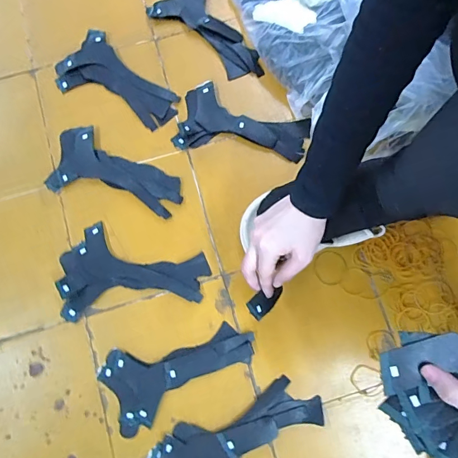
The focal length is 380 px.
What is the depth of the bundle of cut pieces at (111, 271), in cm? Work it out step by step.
Edge pixels: (55, 286), (207, 261)
Real size ≈ 21.7 cm
Size in the image = √((207 − 55)² + (286 − 261)²) = 154 px
Depth = focal length × real size ÷ size in the image = 380 × 21.7 ÷ 154 = 53.5 cm
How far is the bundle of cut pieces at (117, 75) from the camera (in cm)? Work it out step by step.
Edge pixels: (72, 53), (158, 127)
Real size ≈ 18.0 cm
Size in the image = √((158 − 72)² + (127 − 53)²) = 113 px
Depth = focal length × real size ÷ size in the image = 380 × 18.0 ÷ 113 = 60.5 cm
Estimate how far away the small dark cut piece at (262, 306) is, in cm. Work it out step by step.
Edge pixels: (281, 286), (252, 316)
Real size ≈ 5.2 cm
Size in the image = √((281 − 252)² + (316 − 286)²) = 42 px
Depth = focal length × real size ÷ size in the image = 380 × 5.2 ÷ 42 = 47.0 cm
